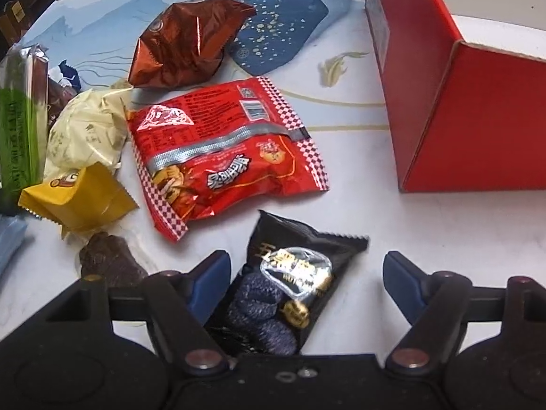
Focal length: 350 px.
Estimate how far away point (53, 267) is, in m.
0.175
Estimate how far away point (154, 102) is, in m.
0.245
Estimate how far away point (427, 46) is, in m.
0.140
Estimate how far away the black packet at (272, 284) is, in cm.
15.4
